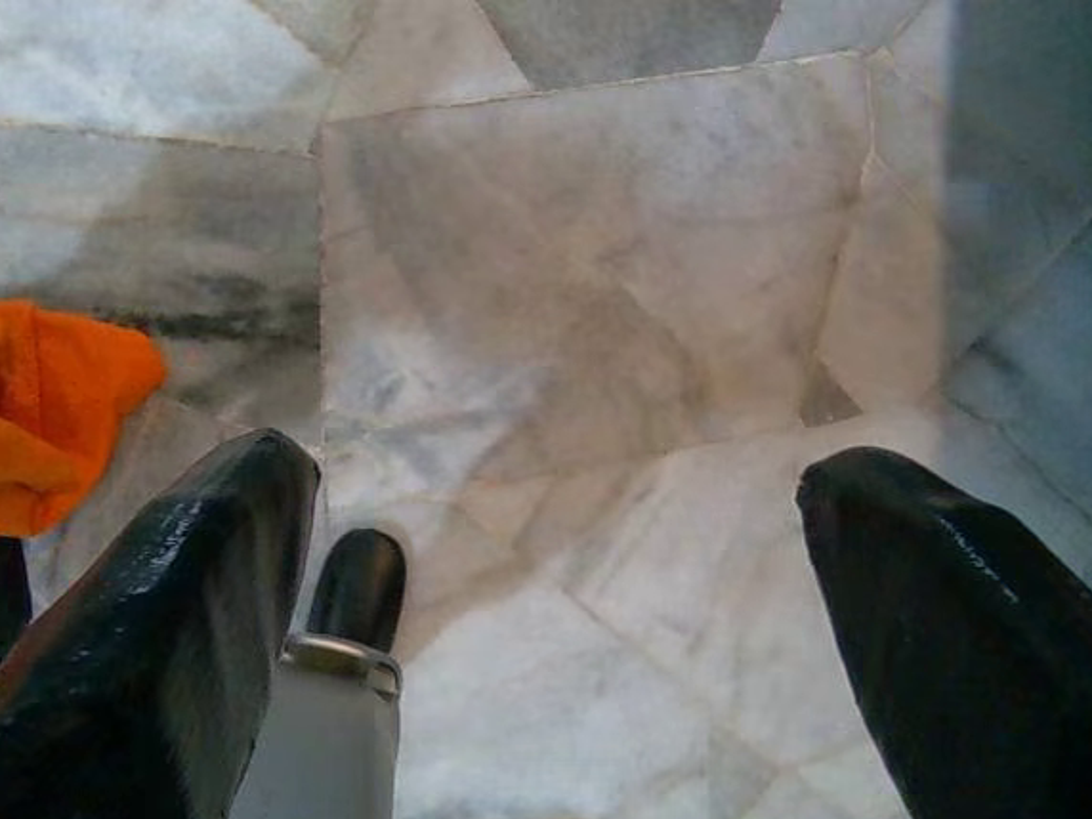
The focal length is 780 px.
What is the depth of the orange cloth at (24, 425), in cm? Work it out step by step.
Actual span ≈ 17.5 cm
Edge pixels: (24, 302), (24, 535)
Apparent span = 535 - 302 = 233 px
Distance = focal length × actual span / apparent span = 780 × 17.5 / 233 = 58.6 cm
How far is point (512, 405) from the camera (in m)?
0.647
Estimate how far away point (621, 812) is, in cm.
65.2
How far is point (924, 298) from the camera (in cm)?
68.3
